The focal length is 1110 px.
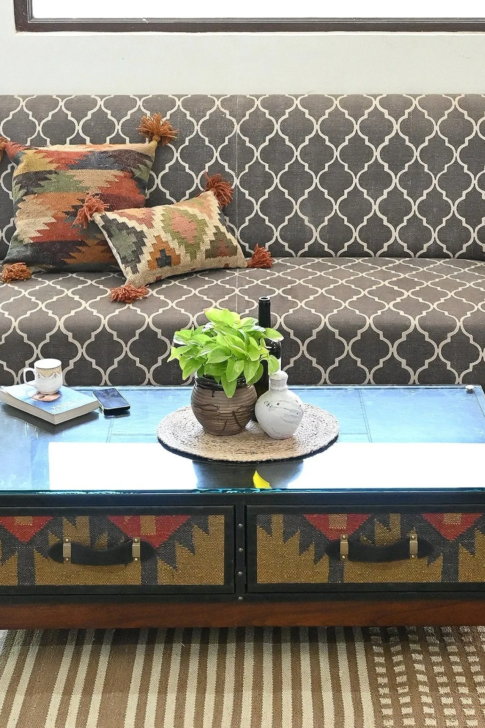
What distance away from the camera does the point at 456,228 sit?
12.2 ft

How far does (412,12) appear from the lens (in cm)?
389

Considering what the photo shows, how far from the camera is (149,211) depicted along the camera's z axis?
345cm

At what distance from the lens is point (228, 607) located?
88.5 inches

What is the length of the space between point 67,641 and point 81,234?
1.50m

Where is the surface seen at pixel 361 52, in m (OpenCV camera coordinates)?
(0.41, -1.08, 3.85)

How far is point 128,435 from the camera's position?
2.44 meters

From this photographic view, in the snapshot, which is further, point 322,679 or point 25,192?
point 25,192

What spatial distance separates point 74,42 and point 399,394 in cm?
193

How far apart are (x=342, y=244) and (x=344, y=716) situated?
1.94 metres

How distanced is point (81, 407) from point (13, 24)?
187 centimetres

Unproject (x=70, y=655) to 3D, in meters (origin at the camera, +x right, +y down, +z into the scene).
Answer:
(-0.36, 0.60, 2.30)

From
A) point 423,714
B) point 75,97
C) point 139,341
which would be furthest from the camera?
point 75,97

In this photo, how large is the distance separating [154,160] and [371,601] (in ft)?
6.29

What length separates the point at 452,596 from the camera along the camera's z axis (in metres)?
2.24

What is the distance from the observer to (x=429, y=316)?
10.4ft

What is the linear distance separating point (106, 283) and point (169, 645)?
141 cm

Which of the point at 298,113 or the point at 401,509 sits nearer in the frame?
the point at 401,509

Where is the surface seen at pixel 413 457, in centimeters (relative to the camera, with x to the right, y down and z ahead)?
(36, 20, 233)

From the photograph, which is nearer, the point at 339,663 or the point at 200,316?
the point at 339,663

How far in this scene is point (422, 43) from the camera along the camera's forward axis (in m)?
3.84

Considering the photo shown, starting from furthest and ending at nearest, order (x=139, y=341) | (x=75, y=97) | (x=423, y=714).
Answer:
(x=75, y=97) → (x=139, y=341) → (x=423, y=714)

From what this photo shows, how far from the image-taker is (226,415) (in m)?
2.35
